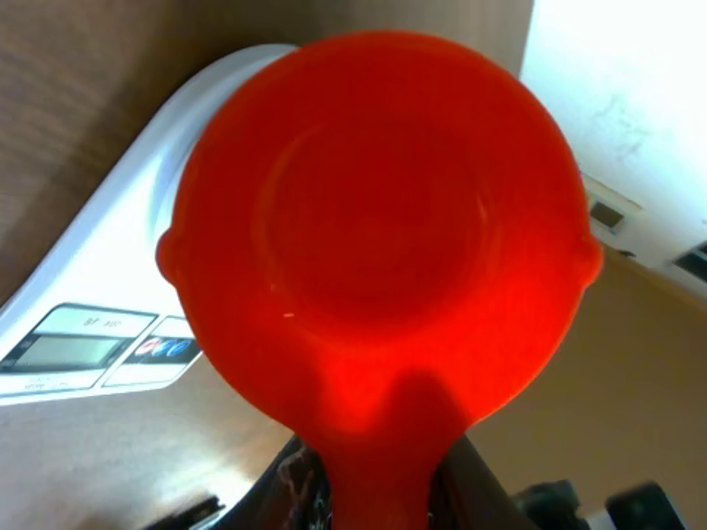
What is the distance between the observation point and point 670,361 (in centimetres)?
93.5

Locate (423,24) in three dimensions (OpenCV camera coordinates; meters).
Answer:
(0.052, -0.179, 0.351)

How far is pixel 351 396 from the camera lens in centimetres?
8.4

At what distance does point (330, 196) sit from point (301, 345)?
0.090 feet

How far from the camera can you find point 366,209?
3.43 inches

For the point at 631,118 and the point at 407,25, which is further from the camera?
the point at 631,118

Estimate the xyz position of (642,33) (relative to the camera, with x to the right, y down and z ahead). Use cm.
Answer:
(29.7, -23.8, 46.6)

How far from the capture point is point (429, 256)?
8.7 centimetres

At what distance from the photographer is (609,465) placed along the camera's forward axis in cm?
91.4

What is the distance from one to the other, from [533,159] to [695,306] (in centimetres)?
111.6

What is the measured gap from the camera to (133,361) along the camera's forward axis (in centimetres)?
28.2

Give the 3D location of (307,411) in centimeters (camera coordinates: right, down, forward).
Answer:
(-0.8, 2.5, 8.2)

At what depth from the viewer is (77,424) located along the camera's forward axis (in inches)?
12.09

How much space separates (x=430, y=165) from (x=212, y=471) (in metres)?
0.603

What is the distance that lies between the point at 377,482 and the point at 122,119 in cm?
18.6

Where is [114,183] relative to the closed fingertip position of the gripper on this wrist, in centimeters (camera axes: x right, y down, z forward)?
(-10.2, -6.7, 10.5)

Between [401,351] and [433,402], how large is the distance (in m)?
0.011

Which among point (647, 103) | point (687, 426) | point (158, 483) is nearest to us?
point (158, 483)

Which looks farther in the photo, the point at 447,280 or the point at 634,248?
the point at 634,248

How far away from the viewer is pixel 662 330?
95.1 centimetres

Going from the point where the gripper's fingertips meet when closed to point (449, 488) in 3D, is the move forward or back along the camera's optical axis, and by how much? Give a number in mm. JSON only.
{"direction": "back", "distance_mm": 29}

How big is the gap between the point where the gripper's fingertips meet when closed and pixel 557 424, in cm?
98.5

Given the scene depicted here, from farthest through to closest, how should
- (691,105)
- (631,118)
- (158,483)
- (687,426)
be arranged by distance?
(687,426) → (631,118) → (691,105) → (158,483)

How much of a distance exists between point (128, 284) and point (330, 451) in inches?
7.25

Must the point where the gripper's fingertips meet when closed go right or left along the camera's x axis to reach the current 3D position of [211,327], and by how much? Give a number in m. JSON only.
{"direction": "left", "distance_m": 0.030}

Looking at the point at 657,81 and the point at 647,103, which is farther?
the point at 647,103

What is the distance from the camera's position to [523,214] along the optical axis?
3.28 inches
